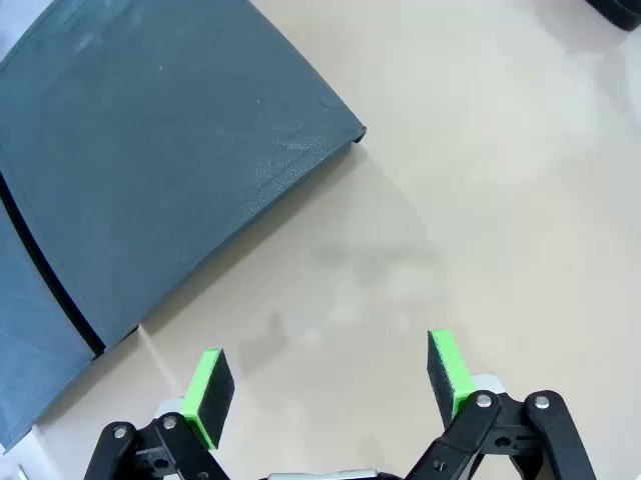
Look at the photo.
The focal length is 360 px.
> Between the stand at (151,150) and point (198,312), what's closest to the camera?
stand at (151,150)
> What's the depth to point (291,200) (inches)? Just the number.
10.1
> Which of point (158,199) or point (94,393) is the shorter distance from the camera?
point (158,199)
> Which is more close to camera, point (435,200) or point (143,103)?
point (143,103)
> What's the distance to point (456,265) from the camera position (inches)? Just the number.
9.2
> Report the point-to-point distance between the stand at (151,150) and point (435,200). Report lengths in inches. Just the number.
7.3
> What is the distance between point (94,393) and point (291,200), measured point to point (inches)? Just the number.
10.0
